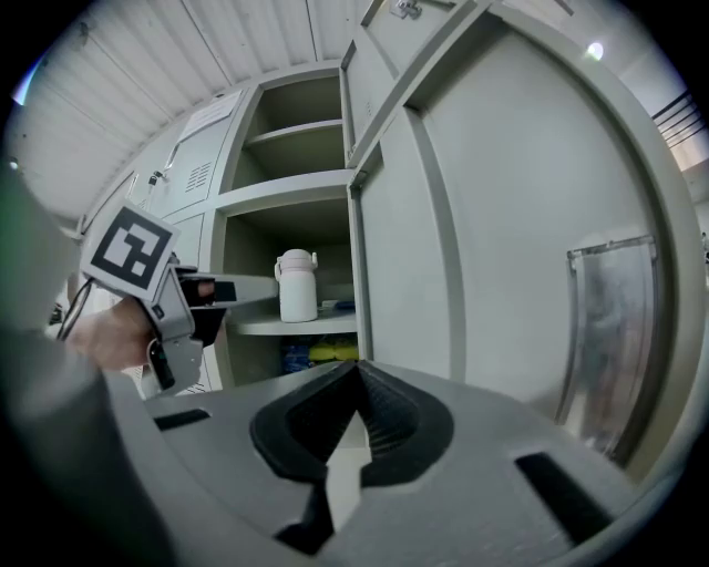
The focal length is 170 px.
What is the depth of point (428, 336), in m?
0.109
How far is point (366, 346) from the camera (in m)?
0.213
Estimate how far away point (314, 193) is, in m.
0.244
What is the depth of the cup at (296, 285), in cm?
30.7
